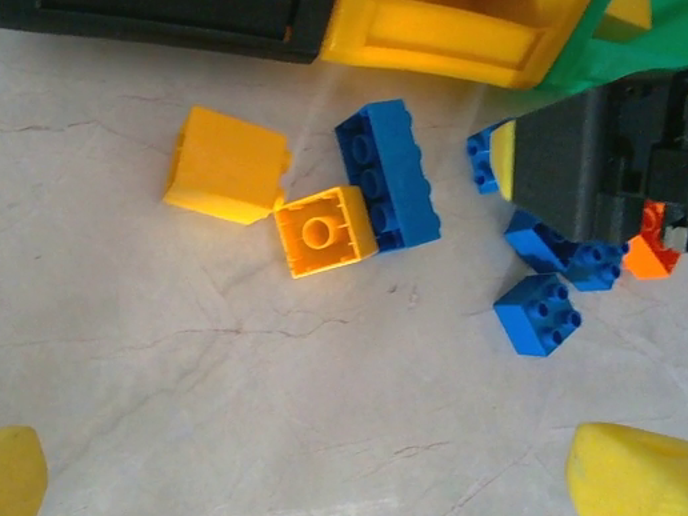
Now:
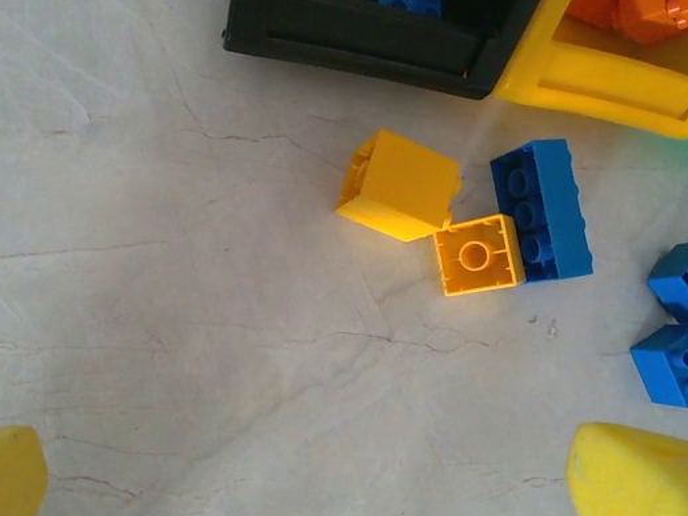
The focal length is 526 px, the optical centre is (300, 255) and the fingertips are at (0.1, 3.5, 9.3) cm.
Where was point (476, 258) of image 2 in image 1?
[320, 235]
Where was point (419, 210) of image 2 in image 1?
[245, 191]
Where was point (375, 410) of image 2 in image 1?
[229, 407]
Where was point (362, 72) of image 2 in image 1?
[169, 43]
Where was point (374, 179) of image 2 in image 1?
[189, 162]
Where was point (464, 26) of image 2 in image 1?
out of view
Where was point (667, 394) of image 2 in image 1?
[529, 345]
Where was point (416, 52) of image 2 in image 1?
[226, 16]
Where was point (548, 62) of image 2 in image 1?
[371, 17]
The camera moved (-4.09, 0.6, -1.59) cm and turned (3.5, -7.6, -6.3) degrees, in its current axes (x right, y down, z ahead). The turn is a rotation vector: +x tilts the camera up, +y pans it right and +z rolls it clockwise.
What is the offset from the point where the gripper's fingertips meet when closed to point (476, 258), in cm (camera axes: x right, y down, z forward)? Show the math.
In image 1: (320, 235)
Lens distortion: small
With the camera's turn undone = (320, 235) rotated by (-3.5, 7.6, 6.3) degrees = (391, 273)
Shift in x = 391 - 476 = -85 px
Pixels from centre = 391 - 300 = 91 px
Depth = (focal length * move right - pixels from centre * move ahead) / shift = (526 * (-4.09) - 91 * (-1.59)) / (-85) = (-2151.34 - (-144.69)) / (-85) = -2006.65 / (-85) = 23.6 cm
Right of the camera = (x - centre x) * depth / focal length = (476 - 300) * 23.6 / 526 = 7.9 cm
Down from the camera = (y - centre y) * depth / focal length = (258 - 255) * 23.6 / 526 = 0.1 cm
From the fingertips = (right, down, depth) - fingertips = (7.9, 0.1, 23.6) - (0.1, 3.5, 9.3) = (7.8, -3.4, 14.3) cm
Between the fingers? no
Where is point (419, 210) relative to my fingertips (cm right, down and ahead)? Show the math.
In image 1: (245, 191)
Lens distortion: small
With the camera's turn undone = (245, 191) rotated by (-3.5, 7.6, 6.3) degrees = (320, 222)
Shift in x = 320 - 419 = -99 px
Pixels from centre = 320 - 300 = 20 px
Depth = (focal length * move right - pixels from centre * move ahead) / shift = (526 * (-4.09) - 20 * (-1.59)) / (-99) = (-2151.34 - (-31.8)) / (-99) = -2119.54 / (-99) = 21.4 cm
Right of the camera = (x - centre x) * depth / focal length = (419 - 300) * 21.4 / 526 = 4.8 cm
Down from the camera = (y - centre y) * depth / focal length = (210 - 255) * 21.4 / 526 = -1.8 cm
From the fingertips = (right, down, depth) - fingertips = (4.8, -1.8, 21.4) - (0.1, 3.5, 9.3) = (4.7, -5.3, 12.1) cm
Between the fingers? no
